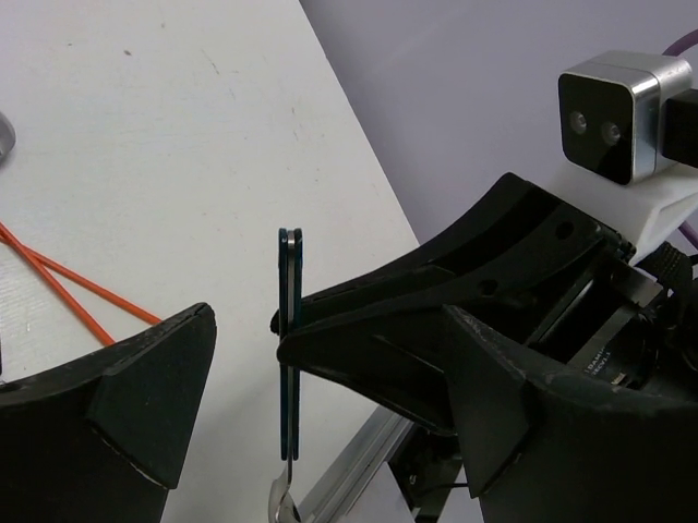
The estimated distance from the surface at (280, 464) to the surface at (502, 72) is 25.0 inches.
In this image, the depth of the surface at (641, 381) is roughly 7.5 inches.
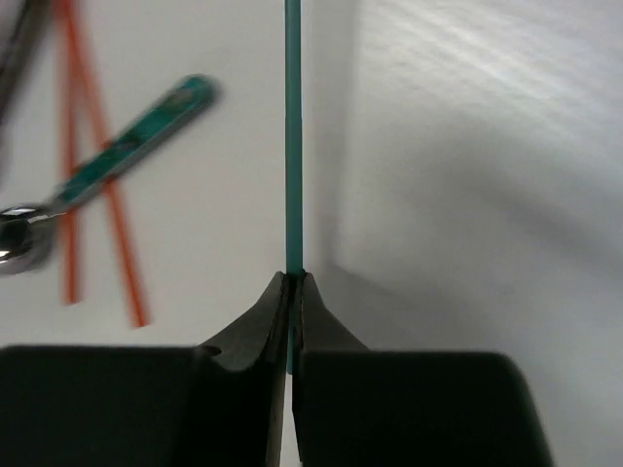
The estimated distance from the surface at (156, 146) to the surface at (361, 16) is 4.5 inches.
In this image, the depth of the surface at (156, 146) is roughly 7.4 inches.
